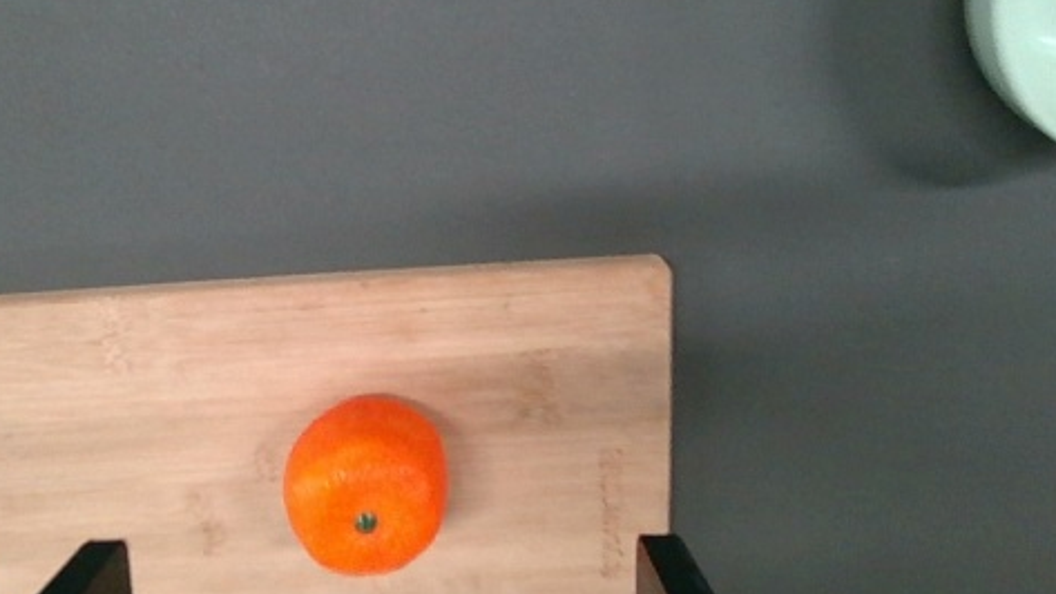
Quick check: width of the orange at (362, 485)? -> 65 mm
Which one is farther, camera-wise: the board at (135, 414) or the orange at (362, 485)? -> the board
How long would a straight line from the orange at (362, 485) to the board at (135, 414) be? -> 120 mm
